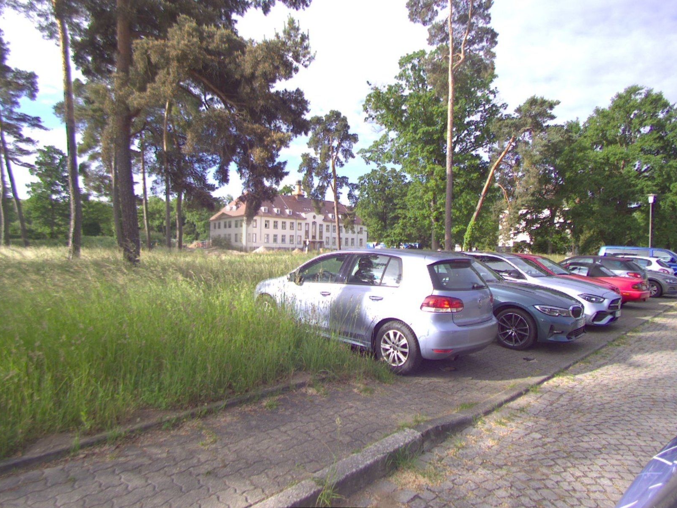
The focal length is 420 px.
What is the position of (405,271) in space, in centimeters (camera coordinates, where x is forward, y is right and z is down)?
(524, 83, 20)

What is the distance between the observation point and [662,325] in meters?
9.24

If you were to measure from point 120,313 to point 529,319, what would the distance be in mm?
5675

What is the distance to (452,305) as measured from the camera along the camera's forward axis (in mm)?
4845

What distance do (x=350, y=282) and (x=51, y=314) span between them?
11.1 ft

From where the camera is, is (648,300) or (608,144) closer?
(648,300)

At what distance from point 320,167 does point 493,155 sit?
2518cm

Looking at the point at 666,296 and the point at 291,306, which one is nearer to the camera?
the point at 291,306

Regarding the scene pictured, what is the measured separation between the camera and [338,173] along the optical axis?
64.8 metres

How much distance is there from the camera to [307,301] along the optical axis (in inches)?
221

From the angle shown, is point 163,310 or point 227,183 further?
point 227,183

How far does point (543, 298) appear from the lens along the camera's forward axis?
6.54m

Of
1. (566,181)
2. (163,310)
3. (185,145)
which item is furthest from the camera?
(566,181)

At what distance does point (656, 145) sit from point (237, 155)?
70100 millimetres

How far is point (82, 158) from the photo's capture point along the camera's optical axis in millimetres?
46084

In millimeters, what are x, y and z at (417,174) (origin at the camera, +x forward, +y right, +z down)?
(53719, 10042, -9807)

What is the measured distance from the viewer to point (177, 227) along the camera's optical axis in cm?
4719

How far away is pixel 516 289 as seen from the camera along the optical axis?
6.79 meters

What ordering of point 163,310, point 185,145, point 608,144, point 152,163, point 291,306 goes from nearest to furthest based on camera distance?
1. point 163,310
2. point 291,306
3. point 185,145
4. point 152,163
5. point 608,144

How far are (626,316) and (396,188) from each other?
7093 centimetres

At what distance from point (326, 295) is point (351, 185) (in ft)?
196

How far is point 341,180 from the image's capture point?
63.6 m

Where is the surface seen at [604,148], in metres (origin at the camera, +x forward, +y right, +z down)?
(66.25, 41.46, -15.83)
